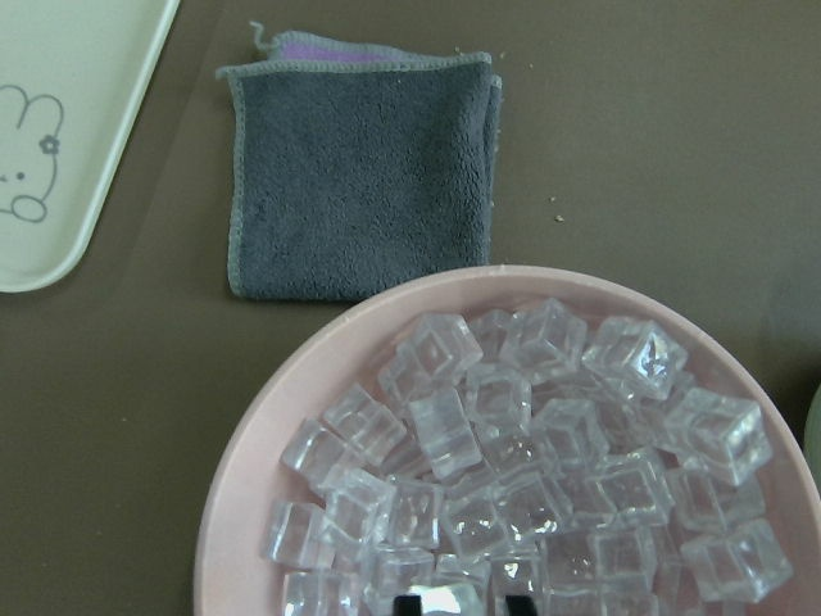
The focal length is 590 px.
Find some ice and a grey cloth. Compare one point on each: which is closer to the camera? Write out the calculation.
Ice: at (357, 417), depth ~ 23.9 cm
Grey cloth: at (363, 161), depth ~ 28.8 cm
Comparison: 23.9 < 28.8
Closer to the camera: ice
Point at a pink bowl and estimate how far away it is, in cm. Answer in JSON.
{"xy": [235, 580], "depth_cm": 20.4}
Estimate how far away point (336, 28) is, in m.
0.30
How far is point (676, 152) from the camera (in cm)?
29.8
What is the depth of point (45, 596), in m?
0.28
